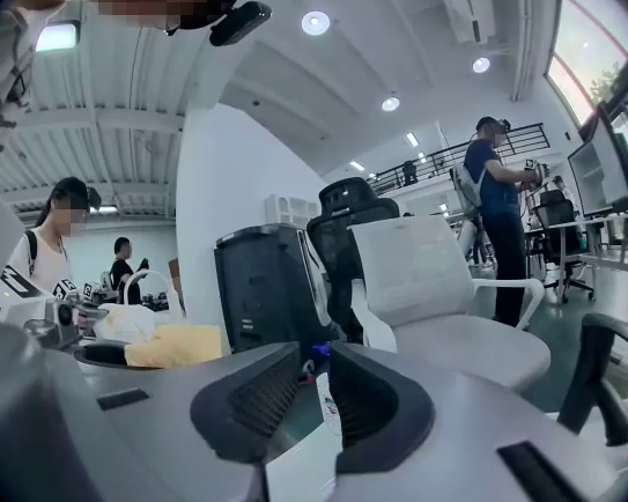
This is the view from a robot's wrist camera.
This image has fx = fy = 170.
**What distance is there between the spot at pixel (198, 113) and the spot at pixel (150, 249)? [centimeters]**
About 333.4 cm, straight-line.

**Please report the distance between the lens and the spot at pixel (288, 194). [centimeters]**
I'd estimate 294.2 cm.

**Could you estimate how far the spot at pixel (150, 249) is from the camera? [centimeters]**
I'd say 301.7 cm.

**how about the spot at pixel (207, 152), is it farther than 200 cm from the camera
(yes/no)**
No

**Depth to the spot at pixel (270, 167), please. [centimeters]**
The spot at pixel (270, 167) sits about 275.8 cm away.

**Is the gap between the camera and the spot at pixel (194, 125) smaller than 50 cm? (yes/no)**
No

